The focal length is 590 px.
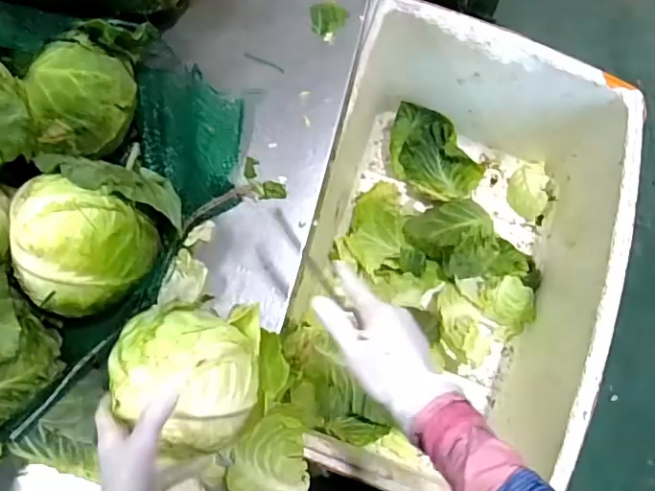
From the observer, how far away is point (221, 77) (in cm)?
70.2

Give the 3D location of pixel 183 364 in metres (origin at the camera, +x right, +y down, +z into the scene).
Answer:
(-0.117, 0.097, 0.465)

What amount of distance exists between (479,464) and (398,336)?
0.416ft

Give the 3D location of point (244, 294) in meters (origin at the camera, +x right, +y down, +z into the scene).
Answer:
(-0.086, 0.051, 0.609)

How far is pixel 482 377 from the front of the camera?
1.025 m

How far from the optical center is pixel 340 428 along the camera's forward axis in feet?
3.064

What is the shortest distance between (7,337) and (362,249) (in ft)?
2.212

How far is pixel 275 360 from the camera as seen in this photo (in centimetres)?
54.7

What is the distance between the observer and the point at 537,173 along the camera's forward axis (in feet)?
3.542

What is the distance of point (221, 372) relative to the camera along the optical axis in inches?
18.63

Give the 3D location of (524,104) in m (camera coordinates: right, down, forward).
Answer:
(0.353, -0.255, 0.977)

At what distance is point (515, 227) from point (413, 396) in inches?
28.56

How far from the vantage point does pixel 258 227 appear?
633mm

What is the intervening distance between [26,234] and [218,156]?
0.778 feet

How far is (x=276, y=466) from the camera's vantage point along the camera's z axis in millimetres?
591

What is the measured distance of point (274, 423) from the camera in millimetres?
597
